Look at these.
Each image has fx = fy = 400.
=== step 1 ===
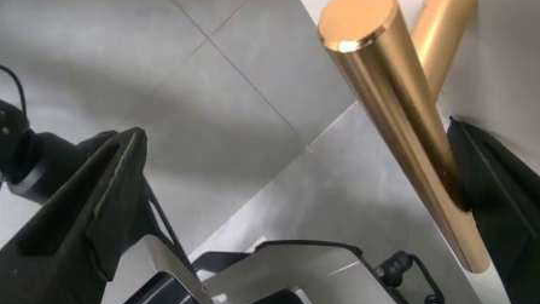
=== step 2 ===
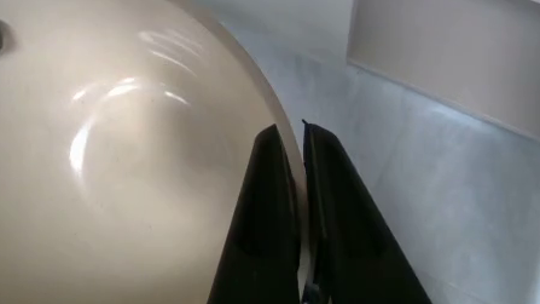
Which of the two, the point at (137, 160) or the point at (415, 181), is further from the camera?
the point at (415, 181)
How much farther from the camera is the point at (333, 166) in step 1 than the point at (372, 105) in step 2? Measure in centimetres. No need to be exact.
22 cm
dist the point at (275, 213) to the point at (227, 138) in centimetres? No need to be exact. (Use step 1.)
23 cm
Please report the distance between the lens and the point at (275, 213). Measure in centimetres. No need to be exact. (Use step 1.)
94 cm
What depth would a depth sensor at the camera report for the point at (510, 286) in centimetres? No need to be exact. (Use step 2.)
63 cm
